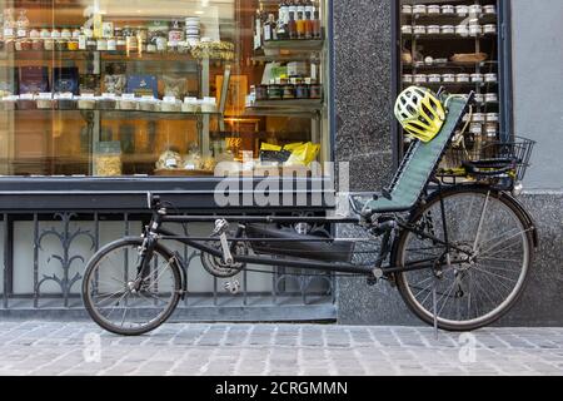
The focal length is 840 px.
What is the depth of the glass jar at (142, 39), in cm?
743.4
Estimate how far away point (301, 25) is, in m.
7.168
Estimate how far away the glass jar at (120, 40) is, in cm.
740.2
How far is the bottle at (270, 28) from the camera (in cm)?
730.5
